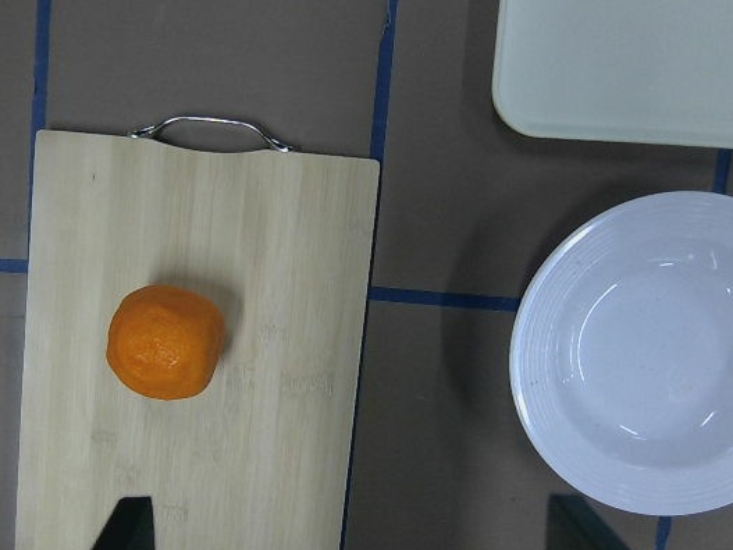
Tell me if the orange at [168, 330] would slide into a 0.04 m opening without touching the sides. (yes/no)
No.

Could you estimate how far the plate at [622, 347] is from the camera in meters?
0.458 m.

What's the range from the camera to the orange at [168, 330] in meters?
0.398 m.

